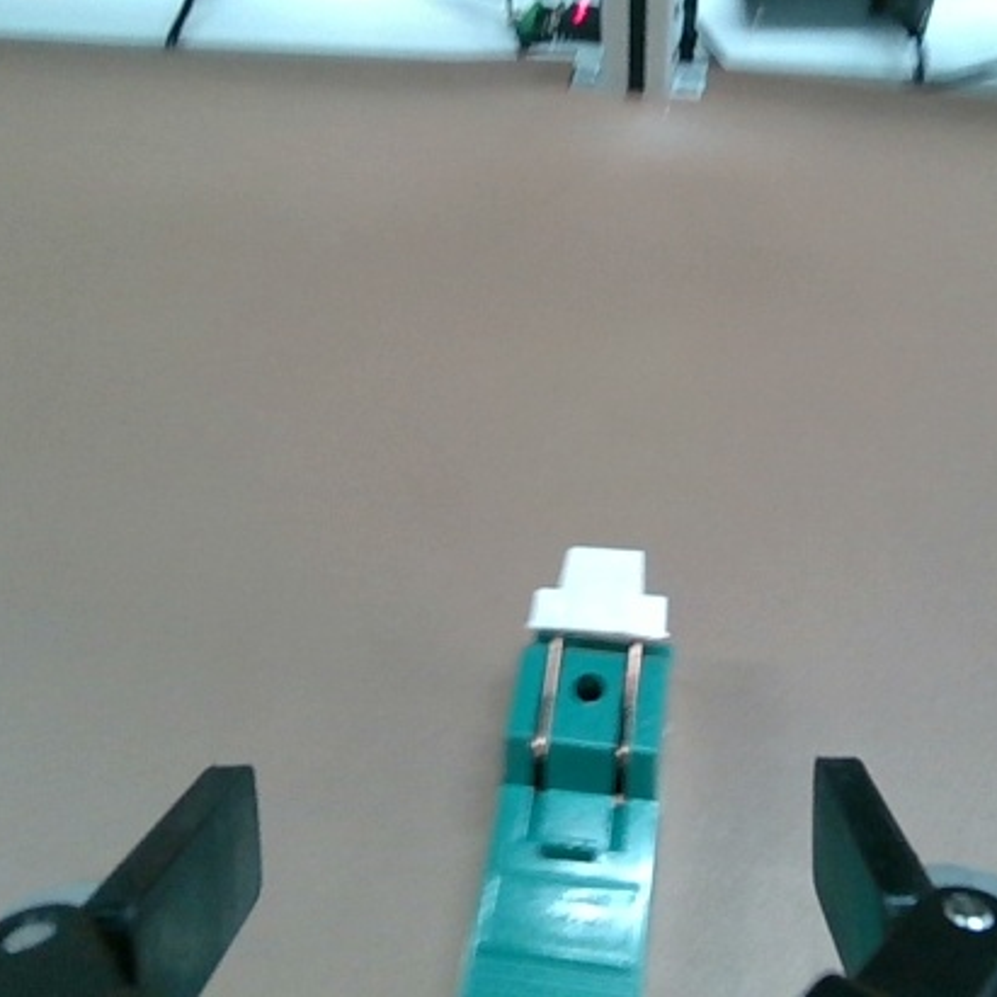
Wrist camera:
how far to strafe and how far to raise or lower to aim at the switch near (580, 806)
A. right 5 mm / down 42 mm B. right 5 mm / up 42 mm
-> A. right 5 mm / down 42 mm
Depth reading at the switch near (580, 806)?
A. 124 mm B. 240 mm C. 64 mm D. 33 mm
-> B. 240 mm
